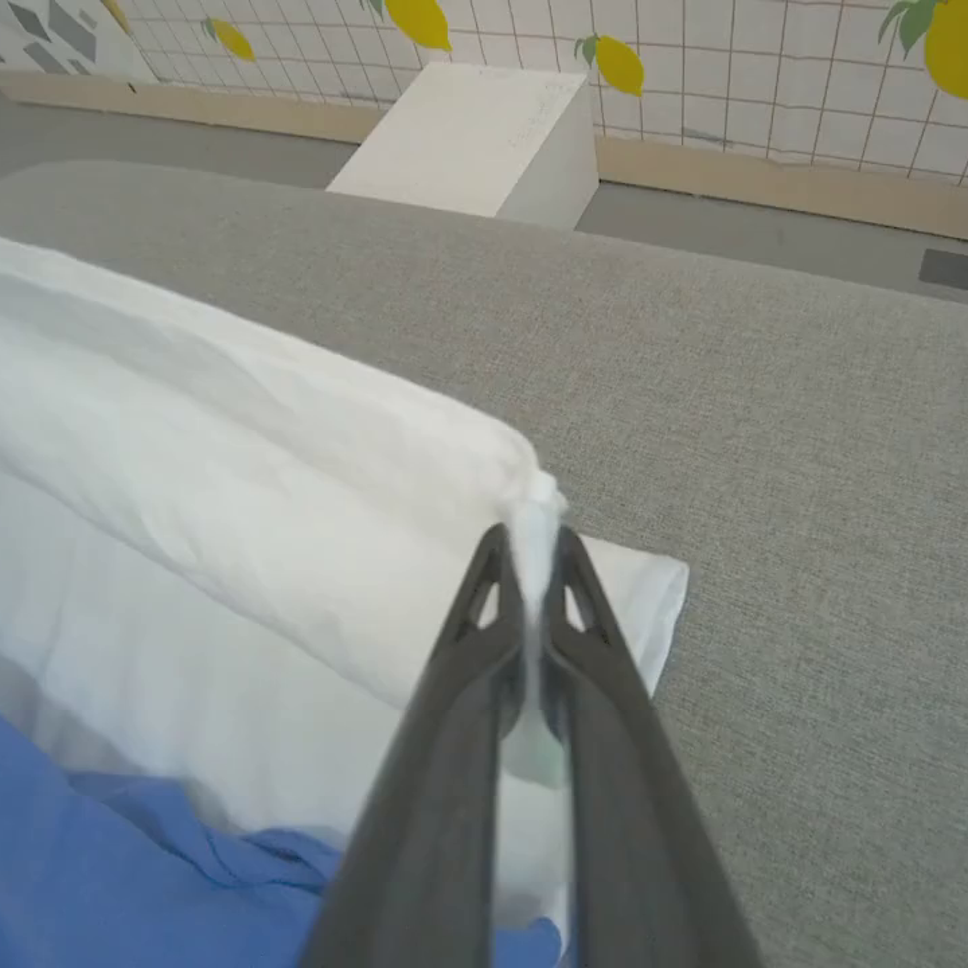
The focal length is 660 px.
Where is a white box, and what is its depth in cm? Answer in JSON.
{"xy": [480, 149], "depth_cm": 74.1}
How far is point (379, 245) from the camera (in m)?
0.35
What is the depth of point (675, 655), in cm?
20.9
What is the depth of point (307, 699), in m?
0.23
